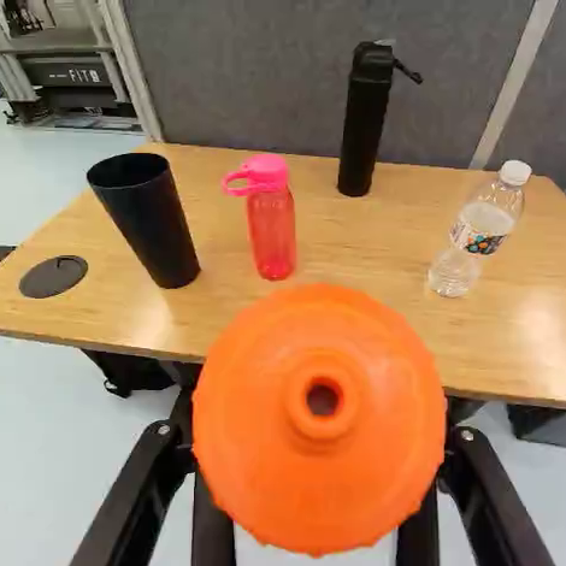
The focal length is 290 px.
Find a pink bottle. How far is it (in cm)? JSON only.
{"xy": [271, 230], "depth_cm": 38.3}
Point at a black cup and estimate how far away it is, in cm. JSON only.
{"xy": [147, 223], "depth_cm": 34.1}
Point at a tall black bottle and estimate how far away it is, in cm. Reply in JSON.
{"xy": [365, 121], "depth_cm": 51.0}
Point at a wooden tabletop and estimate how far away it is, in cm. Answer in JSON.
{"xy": [371, 259], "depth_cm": 48.9}
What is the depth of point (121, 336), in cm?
37.7
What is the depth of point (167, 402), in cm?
100.7
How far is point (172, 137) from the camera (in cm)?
78.2
